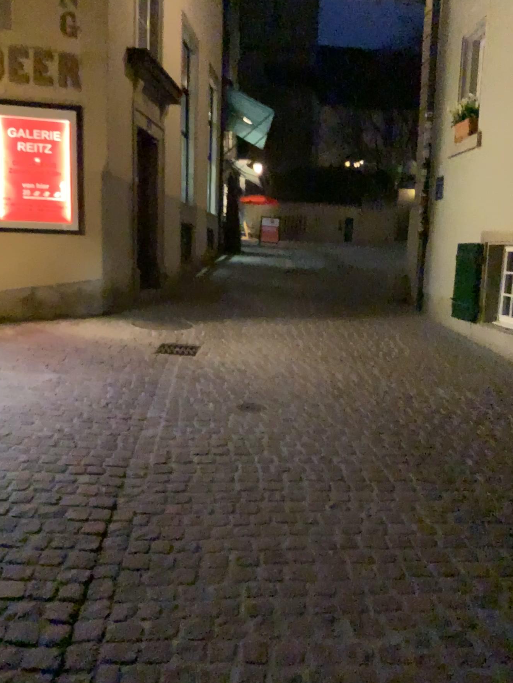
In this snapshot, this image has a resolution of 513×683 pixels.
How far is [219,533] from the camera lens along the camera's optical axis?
249 cm

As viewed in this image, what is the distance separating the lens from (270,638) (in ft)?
6.18

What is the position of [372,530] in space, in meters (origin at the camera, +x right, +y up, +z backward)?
(0.47, -0.77, -2.53)

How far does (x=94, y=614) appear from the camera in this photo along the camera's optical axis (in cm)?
196

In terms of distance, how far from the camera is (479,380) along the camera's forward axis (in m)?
4.88

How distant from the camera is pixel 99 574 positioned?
7.15 feet

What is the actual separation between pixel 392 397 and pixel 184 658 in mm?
2864

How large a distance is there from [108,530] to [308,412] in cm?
180

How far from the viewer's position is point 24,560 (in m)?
2.23

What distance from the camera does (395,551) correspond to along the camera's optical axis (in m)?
2.38

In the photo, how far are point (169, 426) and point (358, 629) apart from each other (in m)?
1.95

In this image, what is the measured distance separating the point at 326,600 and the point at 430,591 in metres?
0.37

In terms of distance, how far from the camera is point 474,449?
344 cm

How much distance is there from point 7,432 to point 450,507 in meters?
2.32

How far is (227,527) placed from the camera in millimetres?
2535

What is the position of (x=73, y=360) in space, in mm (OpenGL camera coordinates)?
(-1459, -149, -4929)

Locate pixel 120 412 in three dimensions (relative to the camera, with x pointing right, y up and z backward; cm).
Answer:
(-85, -44, -384)

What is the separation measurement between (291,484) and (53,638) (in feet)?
4.47
